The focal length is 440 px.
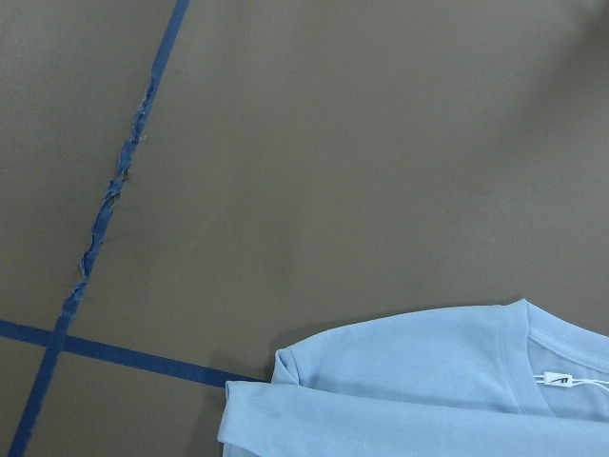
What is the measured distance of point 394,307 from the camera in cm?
30.2

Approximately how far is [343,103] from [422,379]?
0.207 m

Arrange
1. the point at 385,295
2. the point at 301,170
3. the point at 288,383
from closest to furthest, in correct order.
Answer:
the point at 288,383 < the point at 385,295 < the point at 301,170

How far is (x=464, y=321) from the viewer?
29.8cm

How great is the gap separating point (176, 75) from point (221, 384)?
22.9 cm

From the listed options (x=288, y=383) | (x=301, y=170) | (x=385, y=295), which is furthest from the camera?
(x=301, y=170)

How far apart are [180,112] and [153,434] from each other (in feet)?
0.729

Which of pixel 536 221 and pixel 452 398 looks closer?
pixel 452 398

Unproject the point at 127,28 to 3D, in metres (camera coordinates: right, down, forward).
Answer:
(-0.140, -0.161, 0.349)

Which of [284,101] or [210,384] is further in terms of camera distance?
[284,101]

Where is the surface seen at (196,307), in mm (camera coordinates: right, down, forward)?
(-72, 51, 294)

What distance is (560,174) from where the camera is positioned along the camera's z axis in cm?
33.4

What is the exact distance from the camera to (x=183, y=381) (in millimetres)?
282

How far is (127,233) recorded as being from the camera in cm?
30.5

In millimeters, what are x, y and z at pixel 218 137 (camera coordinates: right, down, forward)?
(-64, -69, 328)

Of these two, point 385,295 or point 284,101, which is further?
point 284,101

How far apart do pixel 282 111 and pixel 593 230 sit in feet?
0.807

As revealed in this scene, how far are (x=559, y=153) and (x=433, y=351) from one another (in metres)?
0.184

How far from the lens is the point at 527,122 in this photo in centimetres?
34.4

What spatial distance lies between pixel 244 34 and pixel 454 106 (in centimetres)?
17.5

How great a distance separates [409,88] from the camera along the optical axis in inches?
13.68

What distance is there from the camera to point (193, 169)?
0.320m

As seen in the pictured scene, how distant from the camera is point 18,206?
1.005ft
